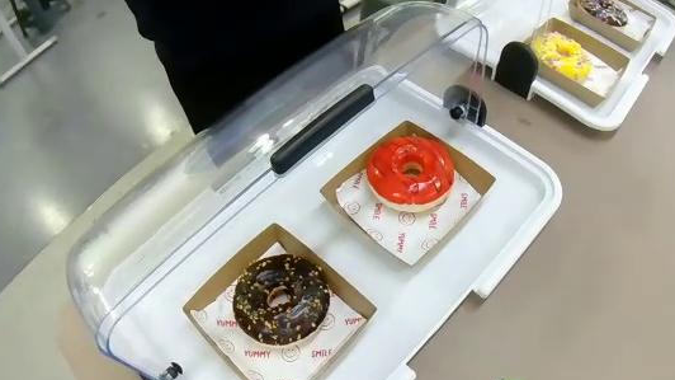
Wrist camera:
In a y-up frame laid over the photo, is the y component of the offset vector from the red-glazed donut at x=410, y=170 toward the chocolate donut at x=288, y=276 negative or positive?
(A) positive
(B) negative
B
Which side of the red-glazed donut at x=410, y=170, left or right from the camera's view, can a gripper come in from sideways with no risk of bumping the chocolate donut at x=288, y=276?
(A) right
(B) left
A
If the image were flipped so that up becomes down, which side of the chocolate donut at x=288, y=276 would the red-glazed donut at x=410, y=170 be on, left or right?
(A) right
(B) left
A
